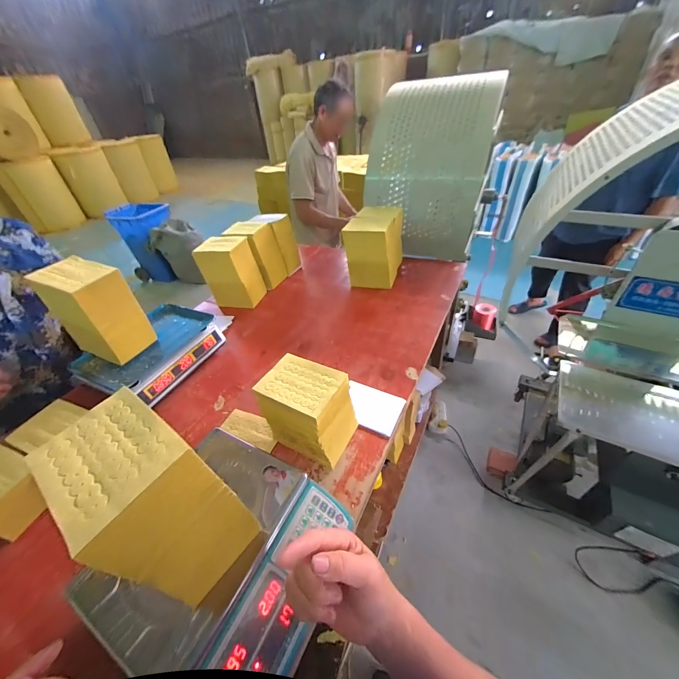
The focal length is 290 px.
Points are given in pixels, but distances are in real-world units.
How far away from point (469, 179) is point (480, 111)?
223mm

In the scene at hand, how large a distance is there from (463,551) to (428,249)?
1.273 meters

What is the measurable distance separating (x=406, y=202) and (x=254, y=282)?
71.2 cm

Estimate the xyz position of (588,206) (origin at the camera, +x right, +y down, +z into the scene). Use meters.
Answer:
(1.264, -0.676, 1.496)

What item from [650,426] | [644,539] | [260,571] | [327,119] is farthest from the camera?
[327,119]

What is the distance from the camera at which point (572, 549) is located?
1121 mm

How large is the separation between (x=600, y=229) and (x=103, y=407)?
1965 millimetres

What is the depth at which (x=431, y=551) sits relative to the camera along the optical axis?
1213 mm

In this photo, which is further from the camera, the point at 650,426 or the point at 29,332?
the point at 650,426

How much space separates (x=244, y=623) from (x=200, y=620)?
58 millimetres

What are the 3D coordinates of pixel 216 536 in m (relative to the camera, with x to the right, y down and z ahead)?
(-0.157, 0.250, 0.373)

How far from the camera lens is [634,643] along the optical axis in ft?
3.258

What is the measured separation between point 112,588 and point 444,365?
1888 millimetres

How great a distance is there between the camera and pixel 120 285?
702mm

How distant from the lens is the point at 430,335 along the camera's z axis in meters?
0.872

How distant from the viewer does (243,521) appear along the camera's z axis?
410 millimetres

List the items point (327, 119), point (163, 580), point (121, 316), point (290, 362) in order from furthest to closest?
point (327, 119) > point (121, 316) > point (290, 362) > point (163, 580)

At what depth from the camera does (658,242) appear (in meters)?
0.864

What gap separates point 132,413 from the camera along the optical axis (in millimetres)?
355

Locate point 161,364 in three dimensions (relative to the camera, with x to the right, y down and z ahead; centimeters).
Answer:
(-46.0, 6.4, 76.2)

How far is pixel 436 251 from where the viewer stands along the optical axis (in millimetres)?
1288

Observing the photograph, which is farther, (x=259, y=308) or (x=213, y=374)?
(x=259, y=308)
